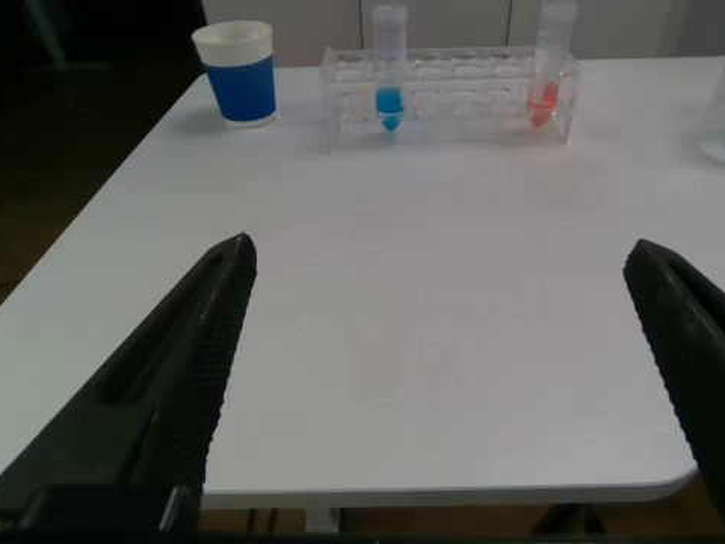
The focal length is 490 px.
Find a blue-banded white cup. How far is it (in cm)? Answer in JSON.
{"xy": [233, 43], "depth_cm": 45.9}
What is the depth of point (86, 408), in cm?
6.9
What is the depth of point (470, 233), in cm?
37.4
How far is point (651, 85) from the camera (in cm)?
58.9
